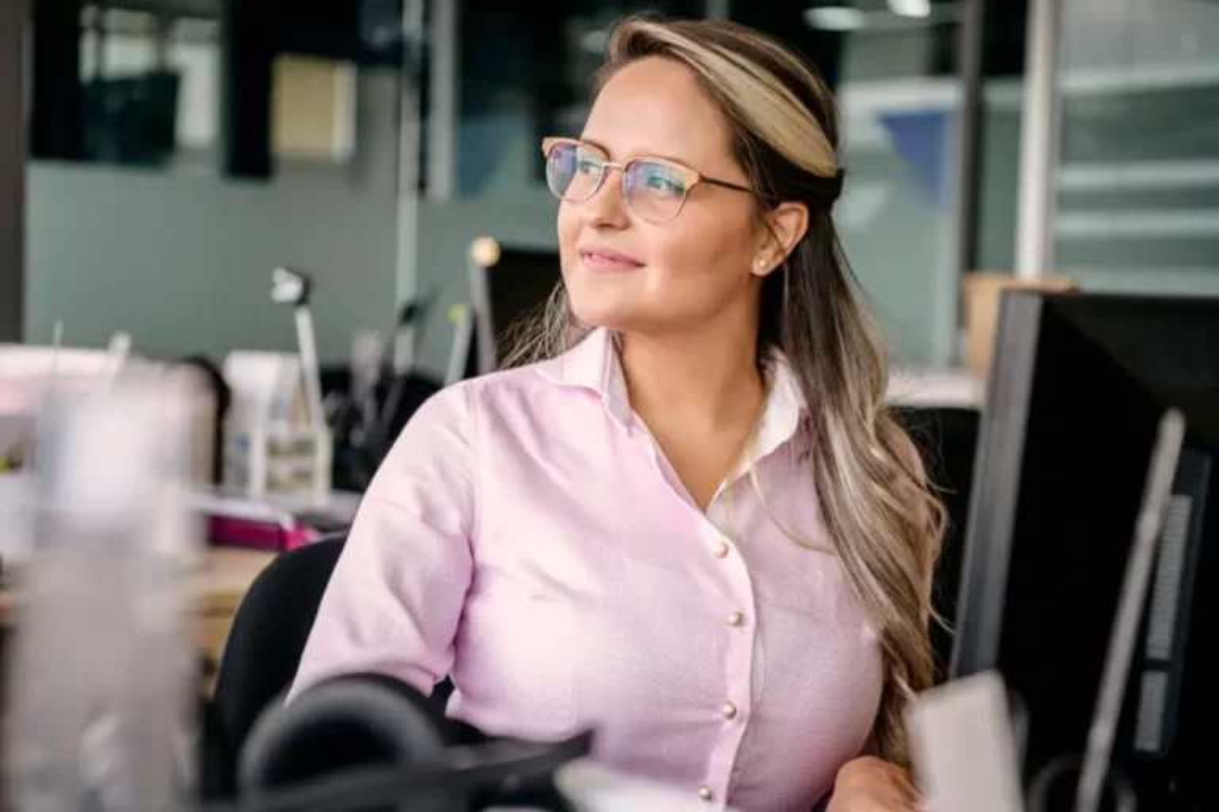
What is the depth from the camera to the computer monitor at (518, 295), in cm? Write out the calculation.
Edge pixels: (481, 236), (492, 371)
True size across the line of sight: about 21.6 cm
Apparent size = sqrt((492 - 481)^2 + (371 - 236)^2) = 135 px
Focal length: about 1490 px
Depth = focal length * true size / apparent size = 1490 * 21.6 / 135 = 238.4 cm
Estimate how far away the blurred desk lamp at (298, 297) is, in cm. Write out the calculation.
Edge pixels: (299, 270), (314, 424)
True size across the line of sight: about 33.2 cm
Apparent size = sqrt((314 - 299)^2 + (424 - 270)^2) = 155 px
Depth = focal length * true size / apparent size = 1490 * 33.2 / 155 = 319.1 cm
